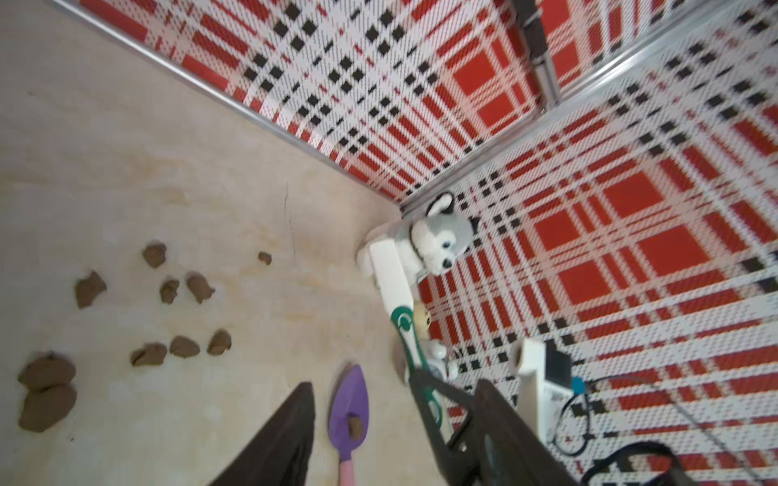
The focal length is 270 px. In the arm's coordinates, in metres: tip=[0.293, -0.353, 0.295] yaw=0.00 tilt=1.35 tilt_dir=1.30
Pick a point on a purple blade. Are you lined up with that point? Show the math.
Purple blade: pixel (349, 402)
Going straight down, the gripper lands at: (139, 466)
Gap right in the image ≈ 0.214 m
Gap up in the image ≈ 0.083 m
Image right, in the arm's axes = (cos(yaw), sin(yaw)) = (cos(0.00), sin(0.00)) = (1.000, 0.000)
Image up, in the arm's axes = (-sin(yaw), cos(yaw)) = (0.000, 1.000)
Move = gap right × image right + gap up × image up = 0.214 × (1.000, 0.000) + 0.083 × (0.000, 1.000) = (0.214, 0.083) m
New position = tip + move = (0.293, -0.353) + (0.214, 0.083) = (0.507, -0.270) m
Distance to move = √(0.214² + 0.083²) = 0.230 m
Lined up (within 0.02 m)? 0.230 ≥ 0.02, so no
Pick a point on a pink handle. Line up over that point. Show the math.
Pink handle: pixel (347, 466)
Going straight down, the gripper lands at: (139, 466)
Gap right in the image ≈ 0.219 m
Gap up in the image ≈ 0.014 m
Image right, in the arm's axes = (cos(yaw), sin(yaw)) = (cos(0.00), sin(0.00)) = (1.000, 0.000)
Image up, in the arm's axes = (-sin(yaw), cos(yaw)) = (0.000, 1.000)
Move = gap right × image right + gap up × image up = 0.219 × (1.000, 0.000) + 0.014 × (0.000, 1.000) = (0.219, 0.014) m
New position = tip + move = (0.293, -0.353) + (0.219, 0.014) = (0.512, -0.339) m
Distance to move = √(0.219² + 0.014²) = 0.219 m
Lined up before moving (within 0.02 m)? 0.219 ≥ 0.02, so no
